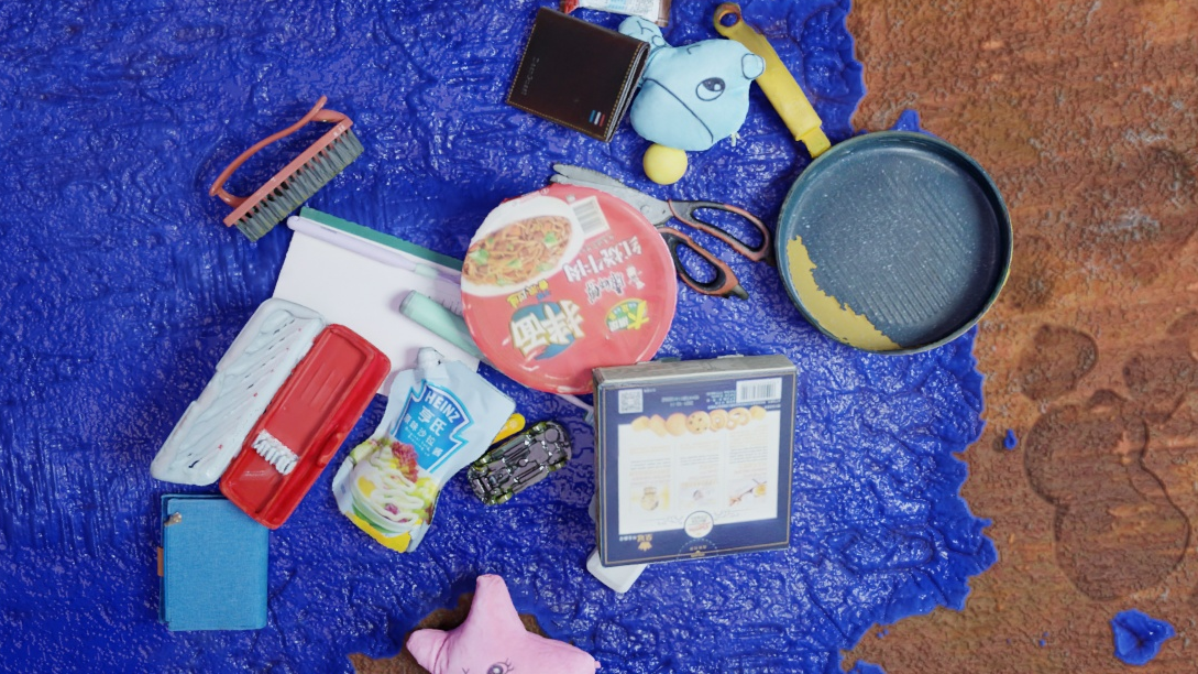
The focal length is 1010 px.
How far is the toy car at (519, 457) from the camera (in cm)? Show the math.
Edge pixels: (472, 489), (568, 433)
True size ≈ 10.6 cm
Size in the image = sqrt((568 - 472)^2 + (489 - 433)^2) = 111 px
Distance = focal length * true size / size in the image = 1010 * 10.6 / 111 = 96.5 cm
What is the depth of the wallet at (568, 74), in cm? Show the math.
Edge pixels: (521, 53), (633, 94)
True size ≈ 10.7 cm
Size in the image = sqrt((633 - 521)^2 + (94 - 53)^2) = 119 px
Distance = focal length * true size / size in the image = 1010 * 10.7 / 119 = 90.8 cm
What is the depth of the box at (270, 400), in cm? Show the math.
Edge pixels: (338, 324), (223, 495)
True size ≈ 19.1 cm
Size in the image = sqrt((338 - 223)^2 + (495 - 324)^2) = 206 px
Distance = focal length * true size / size in the image = 1010 * 19.1 / 206 = 93.6 cm
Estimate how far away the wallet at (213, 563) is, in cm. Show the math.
Edge pixels: (213, 495), (213, 629)
True size ≈ 13.1 cm
Size in the image = 629 - 495 = 134 px
Distance = focal length * true size / size in the image = 1010 * 13.1 / 134 = 98.7 cm
